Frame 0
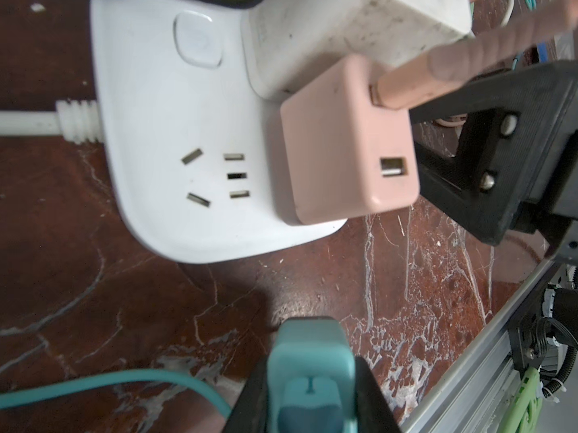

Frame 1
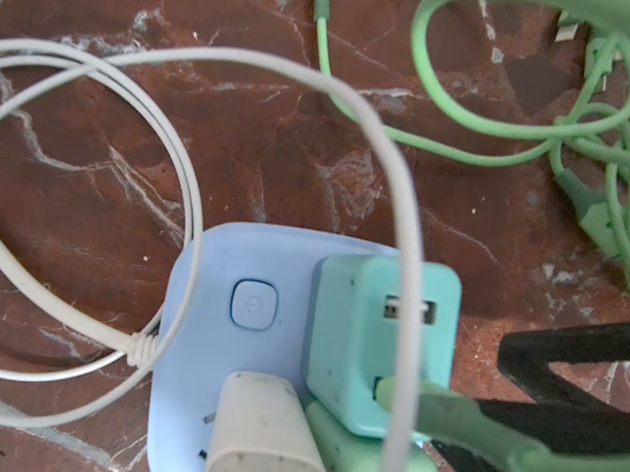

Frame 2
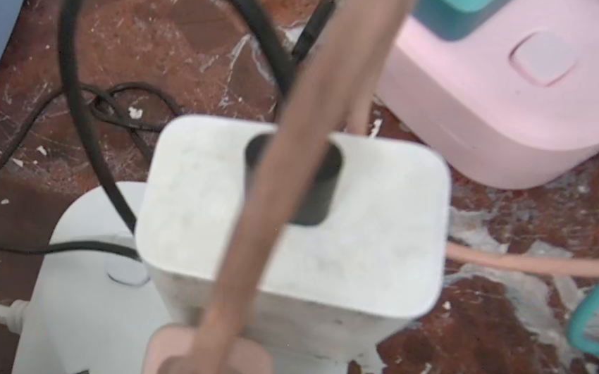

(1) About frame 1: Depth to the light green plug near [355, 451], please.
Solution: approximately 0.100 m
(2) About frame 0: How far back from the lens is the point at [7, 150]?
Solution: approximately 0.096 m
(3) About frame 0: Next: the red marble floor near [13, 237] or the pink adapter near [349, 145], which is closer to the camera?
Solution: the pink adapter
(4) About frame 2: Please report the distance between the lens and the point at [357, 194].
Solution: approximately 0.092 m
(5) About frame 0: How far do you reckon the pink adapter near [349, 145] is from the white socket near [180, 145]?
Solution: approximately 0.055 m
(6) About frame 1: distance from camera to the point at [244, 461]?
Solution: approximately 0.077 m
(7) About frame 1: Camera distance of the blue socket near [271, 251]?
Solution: approximately 0.140 m
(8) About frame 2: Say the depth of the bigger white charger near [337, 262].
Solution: approximately 0.088 m
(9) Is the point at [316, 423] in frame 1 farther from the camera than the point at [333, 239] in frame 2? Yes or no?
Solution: yes
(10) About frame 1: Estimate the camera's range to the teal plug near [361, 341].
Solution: approximately 0.100 m
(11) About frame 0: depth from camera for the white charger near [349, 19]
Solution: approximately 0.068 m
